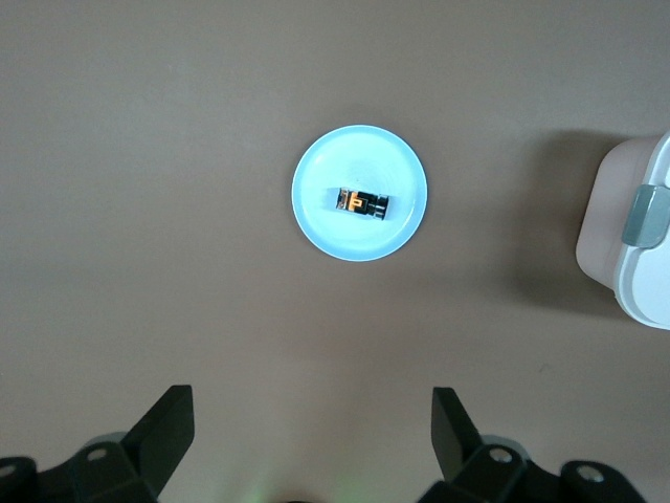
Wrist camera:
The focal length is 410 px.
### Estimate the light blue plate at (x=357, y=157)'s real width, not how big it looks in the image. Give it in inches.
7.3 in

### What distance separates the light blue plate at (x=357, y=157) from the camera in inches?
22.1 in

